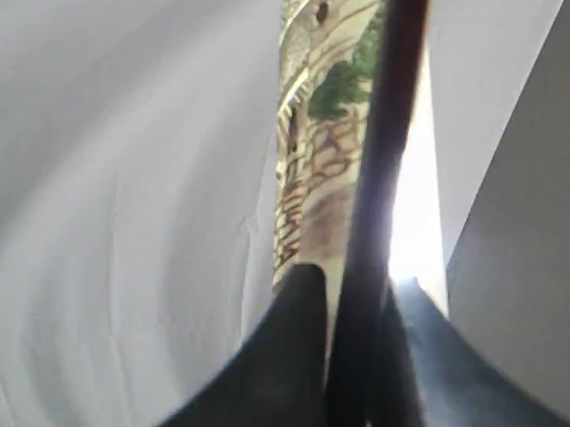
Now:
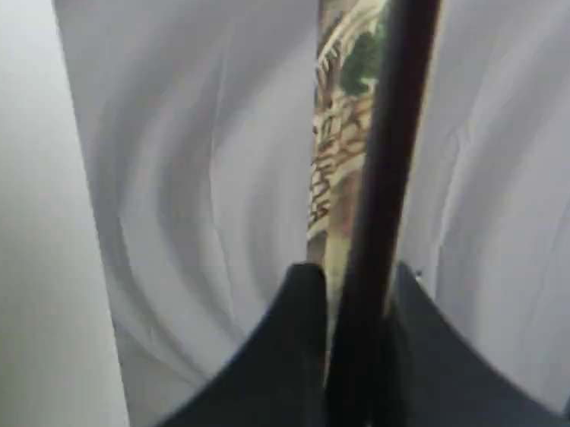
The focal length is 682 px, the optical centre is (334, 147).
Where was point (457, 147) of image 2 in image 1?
[246, 243]
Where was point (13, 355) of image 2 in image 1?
out of view
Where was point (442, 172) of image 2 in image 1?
[235, 270]
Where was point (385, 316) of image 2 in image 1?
on the gripper
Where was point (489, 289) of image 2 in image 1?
hidden
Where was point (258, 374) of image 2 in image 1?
on the gripper
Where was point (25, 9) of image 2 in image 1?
out of view
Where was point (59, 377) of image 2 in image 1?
out of view
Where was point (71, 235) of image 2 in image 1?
out of view
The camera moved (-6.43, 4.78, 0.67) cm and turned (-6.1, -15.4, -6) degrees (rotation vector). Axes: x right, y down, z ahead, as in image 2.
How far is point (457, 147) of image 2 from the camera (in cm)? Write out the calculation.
Match in image 1: (246, 243)
Lens distortion: small
Without the rotation = (246, 243) rotated by (6.1, 15.4, 6) degrees = (425, 169)
Parallax in x = 425 − 457 = -32 px
Pixels from centre = 425 − 334 = 91 px
Depth = (focal length × move right − pixels from centre × move ahead) / parallax = (682 × (-6.43) − 91 × 0.67) / (-32) = (-4385.26 − 60.97) / (-32) = -4446.23 / (-32) = 138.9 cm
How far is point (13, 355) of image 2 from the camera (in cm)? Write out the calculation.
Match in image 1: out of view, so can't triangulate
Estimated depth ≈ 42.1 cm
